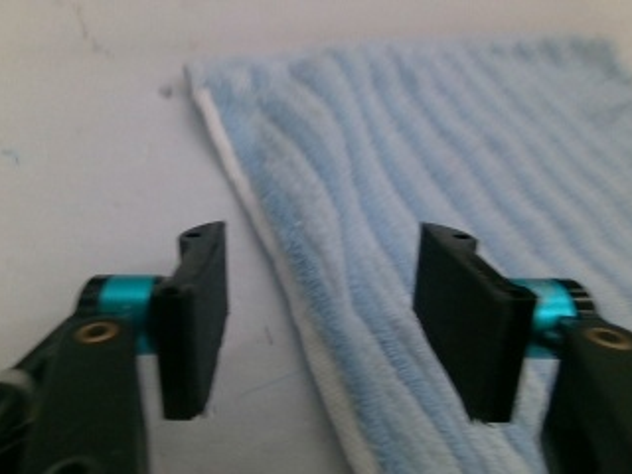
Given the point at (93, 334) and the point at (320, 214), return the one closer to the camera.
Options: the point at (93, 334) | the point at (320, 214)
the point at (93, 334)
Which one is deeper in the image, the point at (0, 196) or the point at (482, 301)?
Options: the point at (0, 196) | the point at (482, 301)
the point at (0, 196)
Estimate the distance that separates the point at (93, 334) and the point at (320, 214).
Options: 0.10 meters | 0.05 meters | 0.07 meters | 0.03 meters
0.10 meters
depth of the point at (388, 453)
Options: 0.07 meters | 0.25 meters | 0.17 meters | 0.11 meters
0.11 meters
From the camera, how far is the point at (200, 162)?
Options: 0.15 meters | 0.90 meters | 0.49 meters | 0.27 meters
0.15 meters
Give me the range from the camera to the point at (188, 358).
Options: 0.02 meters | 0.07 meters | 0.03 meters | 0.14 meters
0.07 meters
